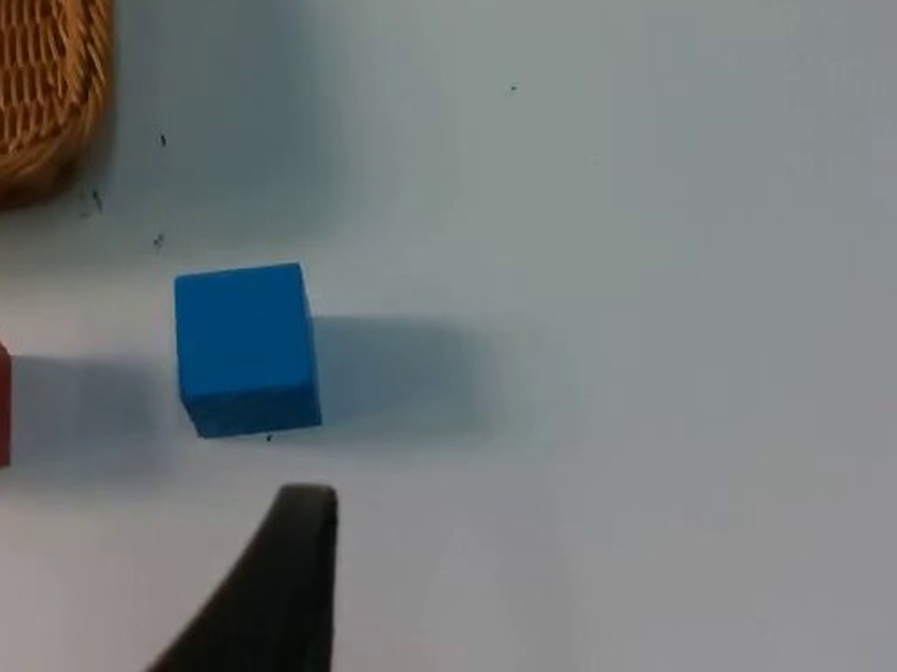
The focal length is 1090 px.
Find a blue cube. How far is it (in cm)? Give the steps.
Pixel: (247, 350)
Endpoints: (237, 269), (252, 432)
Span in the image = sqrt((252 - 237)^2 + (432 - 269)^2) = 164 px
Actual span: about 6.6 cm
Distance = focal length * actual span / span in the image = 1090 * 6.6 / 164 = 43.9 cm
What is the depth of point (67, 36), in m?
0.52
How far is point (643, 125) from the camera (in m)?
0.51
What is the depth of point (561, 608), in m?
0.41
